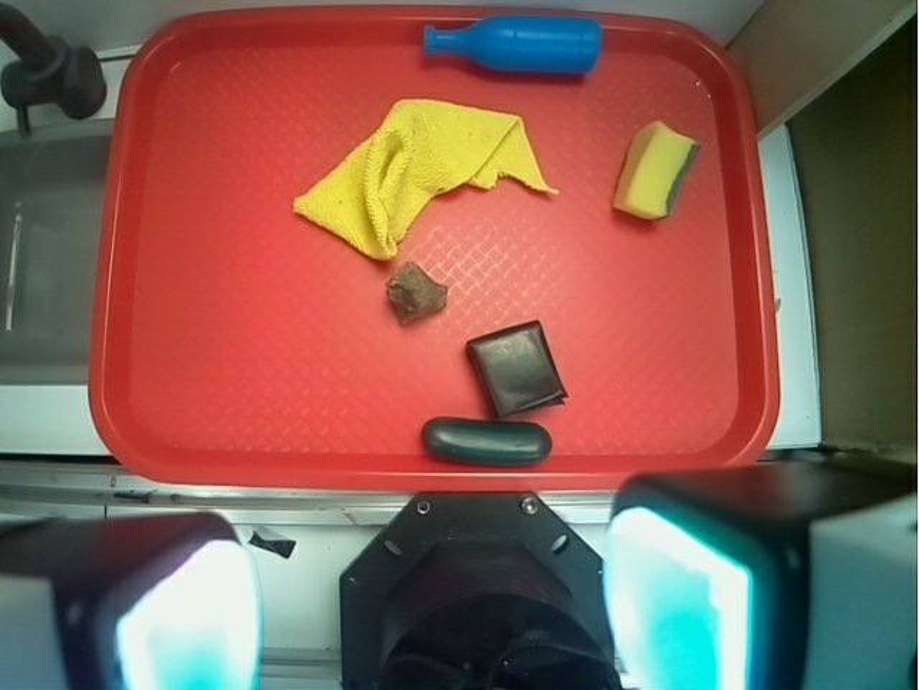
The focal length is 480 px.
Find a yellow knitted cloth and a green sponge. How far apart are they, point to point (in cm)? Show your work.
Yellow knitted cloth: at (409, 174), depth ~ 29.4 cm
Green sponge: at (658, 170), depth ~ 28.4 cm
Difference across the image ~ 15.3 cm
Depth difference = 29.4 - 28.4 = 1.0 cm
Total distance = sqrt(difference across the image**2 + depth difference**2) = sqrt(15.3**2 + 1.0**2) = 15.3 cm
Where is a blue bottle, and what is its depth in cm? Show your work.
Position in the image: (517, 42)
Edge pixels: (424, 46), (602, 46)
Size in pixels = 602 - 424 = 178 px
Physical size ~ 11.3 cm
Distance = focal length * physical size / size in pixels = 480 * 11.3 / 178 = 30.5 cm
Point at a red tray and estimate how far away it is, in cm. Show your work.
Position in the image: (187, 431)
Edge pixels: (101, 248), (767, 248)
Size in pixels = 767 - 101 = 666 px
Physical size ~ 41.7 cm
Distance = focal length * physical size / size in pixels = 480 * 41.7 / 666 = 30.1 cm
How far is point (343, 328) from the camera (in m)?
0.29
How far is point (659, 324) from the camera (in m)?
0.30
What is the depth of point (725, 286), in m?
0.30
